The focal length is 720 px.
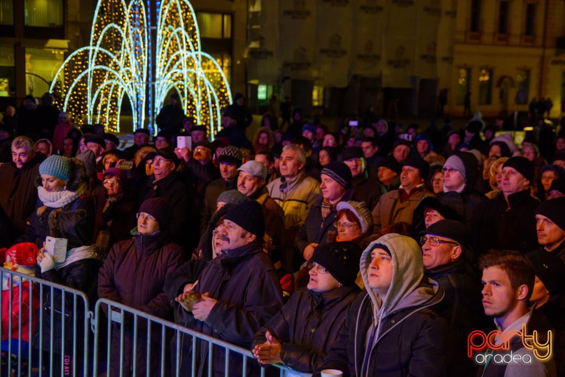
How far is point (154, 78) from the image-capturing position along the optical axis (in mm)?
15953

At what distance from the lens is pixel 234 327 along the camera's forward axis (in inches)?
172

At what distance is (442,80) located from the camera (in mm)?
35094

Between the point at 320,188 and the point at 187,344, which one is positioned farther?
the point at 320,188

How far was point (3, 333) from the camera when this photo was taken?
5.65 meters

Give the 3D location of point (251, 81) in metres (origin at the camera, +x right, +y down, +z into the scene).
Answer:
(-1.33, -4.50, 30.41)

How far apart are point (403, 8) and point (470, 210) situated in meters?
26.9

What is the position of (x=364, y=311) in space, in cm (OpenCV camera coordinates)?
(43, 65, 381)

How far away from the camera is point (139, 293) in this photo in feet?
17.1

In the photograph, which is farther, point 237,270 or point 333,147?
point 333,147

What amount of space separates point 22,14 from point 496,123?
65.1 ft

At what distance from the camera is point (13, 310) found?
18.4ft

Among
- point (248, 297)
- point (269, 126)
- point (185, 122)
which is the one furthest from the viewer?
point (269, 126)

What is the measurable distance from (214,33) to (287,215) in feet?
89.0

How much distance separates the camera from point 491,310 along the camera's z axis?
12.6ft

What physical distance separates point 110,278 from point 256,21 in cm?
2581

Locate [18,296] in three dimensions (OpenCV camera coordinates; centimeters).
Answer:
(-199, 81, 543)

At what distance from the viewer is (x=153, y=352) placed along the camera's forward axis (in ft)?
15.8

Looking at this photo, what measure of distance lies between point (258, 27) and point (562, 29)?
26.8 metres

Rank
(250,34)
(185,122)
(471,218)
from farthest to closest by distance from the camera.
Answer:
(250,34)
(185,122)
(471,218)

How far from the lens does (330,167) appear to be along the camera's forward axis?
263 inches

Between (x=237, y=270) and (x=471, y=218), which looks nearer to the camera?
(x=237, y=270)

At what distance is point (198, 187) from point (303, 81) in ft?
82.0
